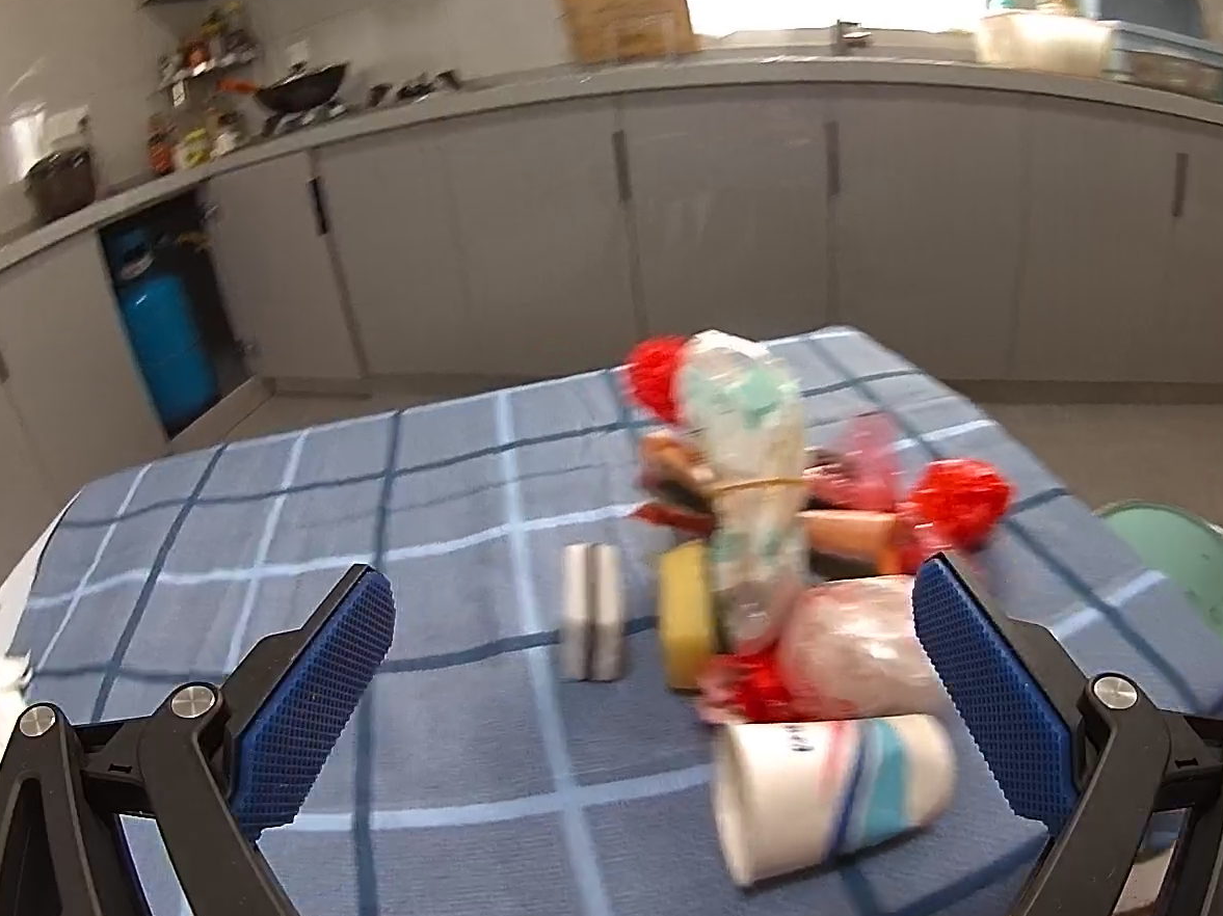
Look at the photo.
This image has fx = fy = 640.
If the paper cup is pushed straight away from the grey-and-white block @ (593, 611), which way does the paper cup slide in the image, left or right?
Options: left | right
right
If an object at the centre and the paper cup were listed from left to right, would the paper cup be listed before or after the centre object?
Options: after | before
after
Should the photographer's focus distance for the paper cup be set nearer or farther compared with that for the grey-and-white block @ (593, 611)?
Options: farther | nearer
nearer
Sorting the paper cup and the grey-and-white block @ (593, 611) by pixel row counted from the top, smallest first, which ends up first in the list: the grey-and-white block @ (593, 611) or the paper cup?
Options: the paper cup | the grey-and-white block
the grey-and-white block
